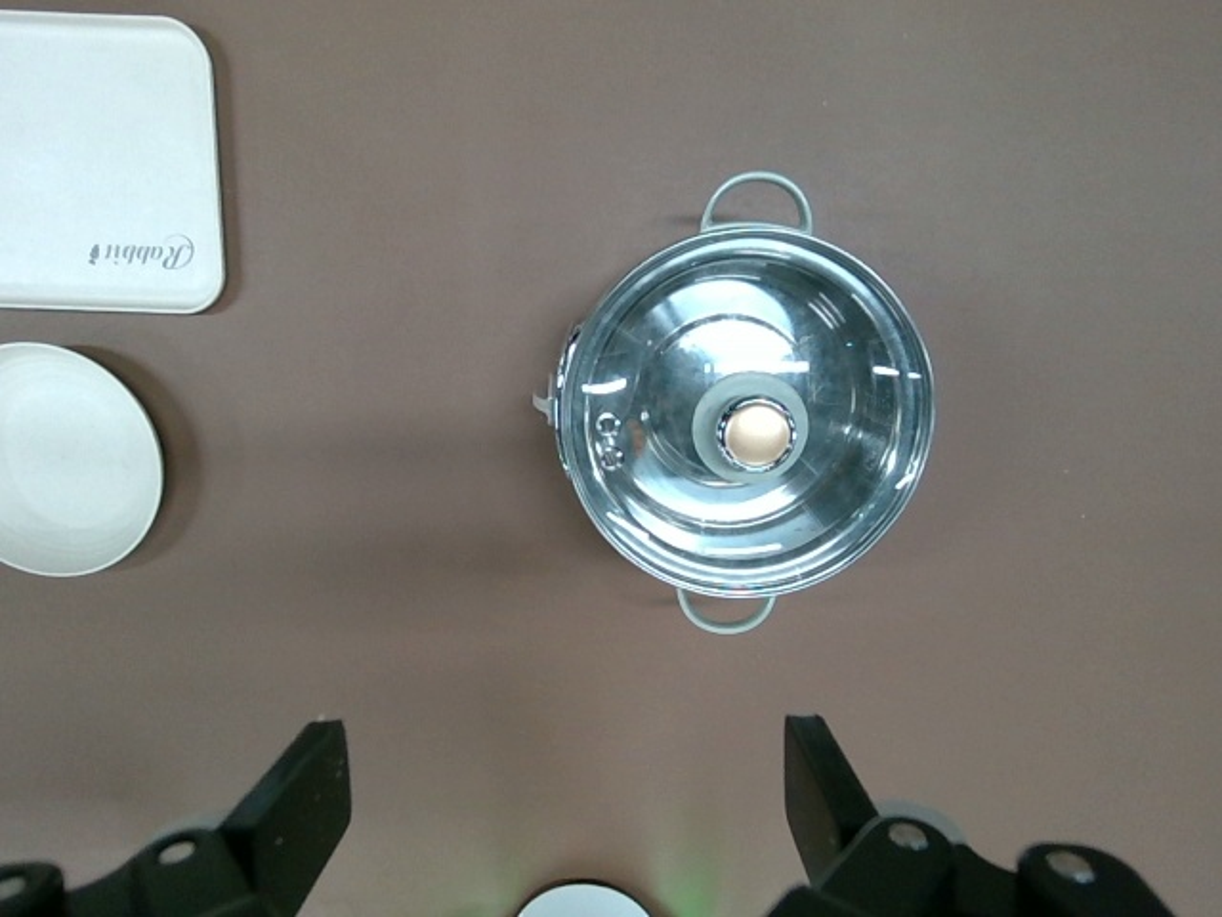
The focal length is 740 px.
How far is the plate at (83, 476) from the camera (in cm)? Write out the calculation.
Actual span ≈ 18.8 cm
Edges: (82, 356), (82, 574)
Span in pixels = 574 - 356 = 218 px
Distance = focal length · actual span / span in pixels = 740 · 18.8 / 218 = 63.8 cm
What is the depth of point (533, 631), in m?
0.651
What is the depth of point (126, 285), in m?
0.599
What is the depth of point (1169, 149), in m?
0.561
